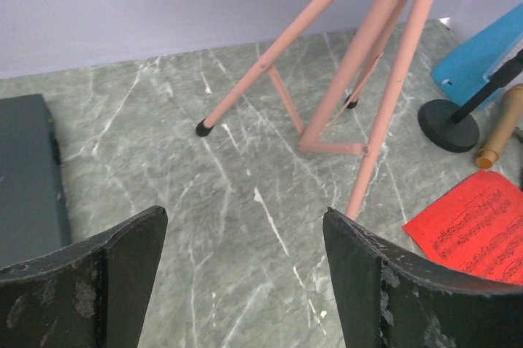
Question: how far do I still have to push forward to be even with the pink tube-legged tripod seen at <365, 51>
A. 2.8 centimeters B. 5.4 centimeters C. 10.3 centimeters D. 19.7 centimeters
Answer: D.

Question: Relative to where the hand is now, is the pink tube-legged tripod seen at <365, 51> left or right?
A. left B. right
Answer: B.

